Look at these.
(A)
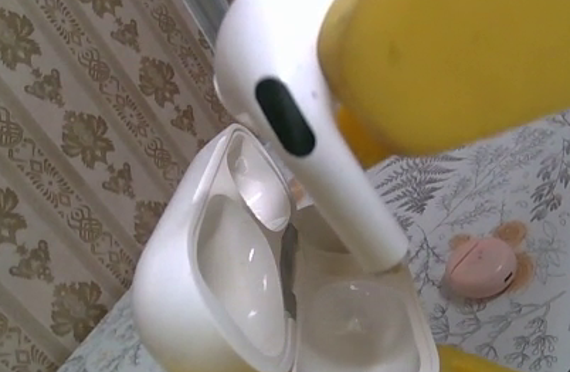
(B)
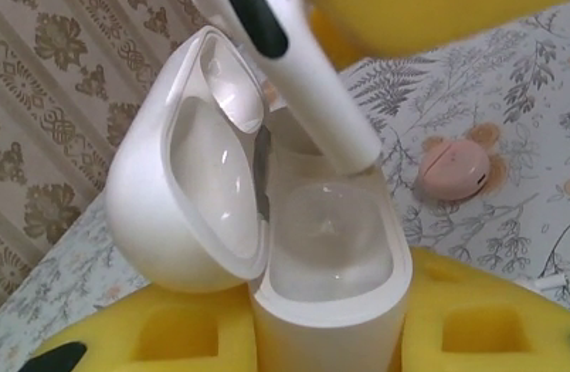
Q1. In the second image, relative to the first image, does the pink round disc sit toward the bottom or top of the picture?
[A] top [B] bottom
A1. [A] top

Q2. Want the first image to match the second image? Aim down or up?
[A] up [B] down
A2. [B] down

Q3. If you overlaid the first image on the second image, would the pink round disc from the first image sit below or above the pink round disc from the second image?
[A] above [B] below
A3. [B] below

